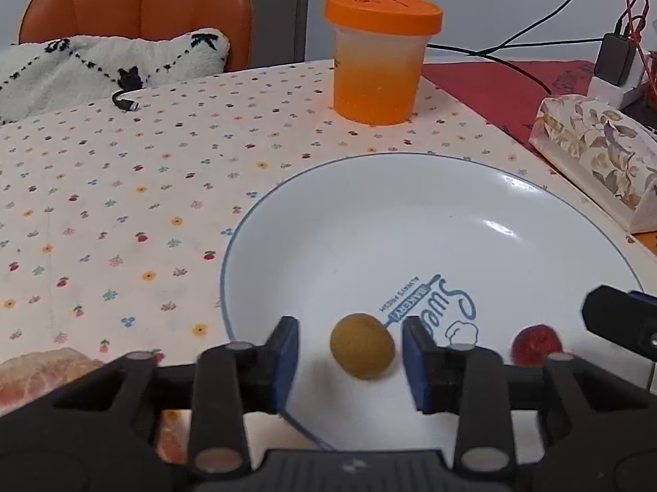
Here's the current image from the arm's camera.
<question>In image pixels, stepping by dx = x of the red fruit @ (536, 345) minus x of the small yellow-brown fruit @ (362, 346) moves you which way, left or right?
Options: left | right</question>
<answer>right</answer>
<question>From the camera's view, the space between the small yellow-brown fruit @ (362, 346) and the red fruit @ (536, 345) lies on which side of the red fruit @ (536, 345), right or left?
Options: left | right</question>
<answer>left</answer>
